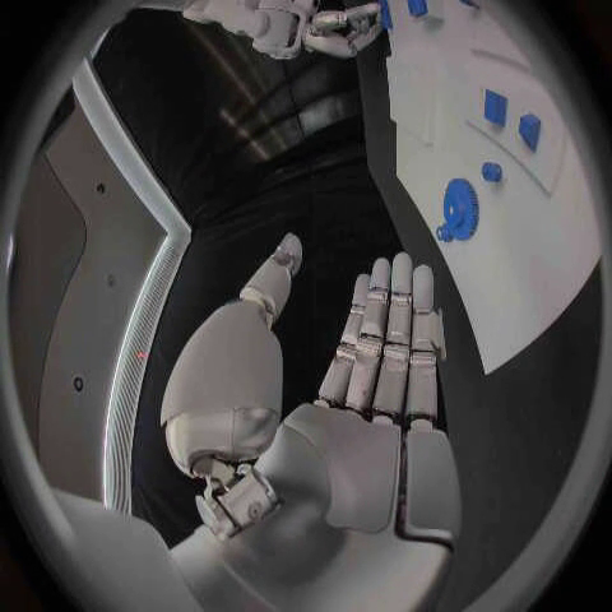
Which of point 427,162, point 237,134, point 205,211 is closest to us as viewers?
point 427,162

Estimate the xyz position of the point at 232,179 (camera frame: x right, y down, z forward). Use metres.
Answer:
(-0.655, -0.881, 1.275)

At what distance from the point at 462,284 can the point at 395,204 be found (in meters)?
0.31

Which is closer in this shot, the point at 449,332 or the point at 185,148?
the point at 449,332

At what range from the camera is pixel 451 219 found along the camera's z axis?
0.15 meters

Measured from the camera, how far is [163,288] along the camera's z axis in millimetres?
1153

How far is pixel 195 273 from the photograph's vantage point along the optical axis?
1.15m

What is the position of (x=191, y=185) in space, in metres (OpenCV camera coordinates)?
(-1.084, -0.899, 1.258)

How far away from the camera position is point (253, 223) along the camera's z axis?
1.14m

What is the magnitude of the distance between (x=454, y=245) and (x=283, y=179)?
4.376ft

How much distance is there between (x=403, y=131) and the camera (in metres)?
0.23

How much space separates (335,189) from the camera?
3.321 ft

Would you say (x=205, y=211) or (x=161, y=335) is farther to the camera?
(x=205, y=211)

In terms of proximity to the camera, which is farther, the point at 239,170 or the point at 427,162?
the point at 239,170

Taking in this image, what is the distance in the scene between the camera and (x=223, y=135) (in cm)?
93.2

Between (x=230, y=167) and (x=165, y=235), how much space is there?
2.758 feet

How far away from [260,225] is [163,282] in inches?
37.24

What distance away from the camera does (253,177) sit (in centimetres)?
128.6

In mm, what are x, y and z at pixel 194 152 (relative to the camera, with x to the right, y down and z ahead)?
(-901, -975, 995)

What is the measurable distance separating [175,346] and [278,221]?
93.2cm

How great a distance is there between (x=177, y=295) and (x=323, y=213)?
117.0cm

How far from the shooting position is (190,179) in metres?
1.20

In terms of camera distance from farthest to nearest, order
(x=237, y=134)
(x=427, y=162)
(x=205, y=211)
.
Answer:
(x=205, y=211)
(x=237, y=134)
(x=427, y=162)
